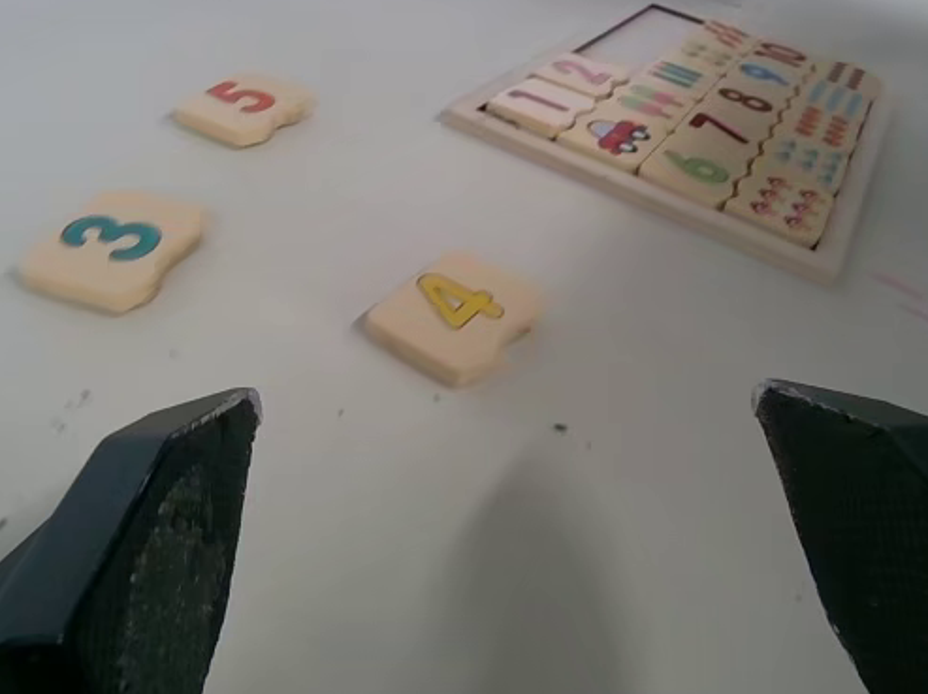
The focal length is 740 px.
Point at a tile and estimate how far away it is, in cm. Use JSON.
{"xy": [450, 322], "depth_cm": 16.0}
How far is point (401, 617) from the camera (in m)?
0.109
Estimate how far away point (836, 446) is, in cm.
8.3
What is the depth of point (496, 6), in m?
0.328
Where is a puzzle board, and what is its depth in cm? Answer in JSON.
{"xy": [744, 136], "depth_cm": 25.9}
